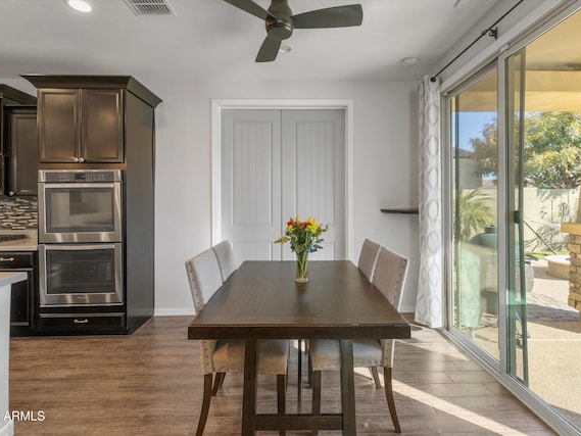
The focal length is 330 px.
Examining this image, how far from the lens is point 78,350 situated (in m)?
2.90

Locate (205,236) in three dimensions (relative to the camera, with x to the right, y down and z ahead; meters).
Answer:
(-0.94, 0.21, 3.75)

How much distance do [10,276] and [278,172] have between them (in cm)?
260

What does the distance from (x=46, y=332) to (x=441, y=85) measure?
4.40 meters

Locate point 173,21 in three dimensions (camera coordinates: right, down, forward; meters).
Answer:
(-0.89, -1.49, 2.56)

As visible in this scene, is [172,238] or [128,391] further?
[172,238]

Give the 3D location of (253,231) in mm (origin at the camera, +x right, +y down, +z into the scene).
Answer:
(-421, 153, 3853)

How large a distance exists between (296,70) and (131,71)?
5.72 feet

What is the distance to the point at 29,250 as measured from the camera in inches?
124

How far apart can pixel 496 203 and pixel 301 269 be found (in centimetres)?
152

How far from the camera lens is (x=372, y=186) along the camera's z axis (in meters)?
3.73

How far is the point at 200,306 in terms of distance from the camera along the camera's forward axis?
167 cm

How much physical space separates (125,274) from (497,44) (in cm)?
354

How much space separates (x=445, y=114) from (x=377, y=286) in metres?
2.13

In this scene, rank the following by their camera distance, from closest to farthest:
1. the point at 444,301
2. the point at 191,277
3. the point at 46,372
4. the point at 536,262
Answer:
the point at 191,277
the point at 536,262
the point at 46,372
the point at 444,301

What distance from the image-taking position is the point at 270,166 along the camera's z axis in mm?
3831

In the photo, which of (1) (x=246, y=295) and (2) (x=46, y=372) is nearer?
(1) (x=246, y=295)

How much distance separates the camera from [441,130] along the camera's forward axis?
10.7 ft

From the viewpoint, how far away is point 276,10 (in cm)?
193

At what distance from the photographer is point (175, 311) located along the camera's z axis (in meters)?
3.78

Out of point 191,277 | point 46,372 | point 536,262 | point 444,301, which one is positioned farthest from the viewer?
point 444,301

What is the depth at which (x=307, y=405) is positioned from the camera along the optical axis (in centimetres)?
203

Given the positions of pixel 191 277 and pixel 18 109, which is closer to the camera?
pixel 191 277
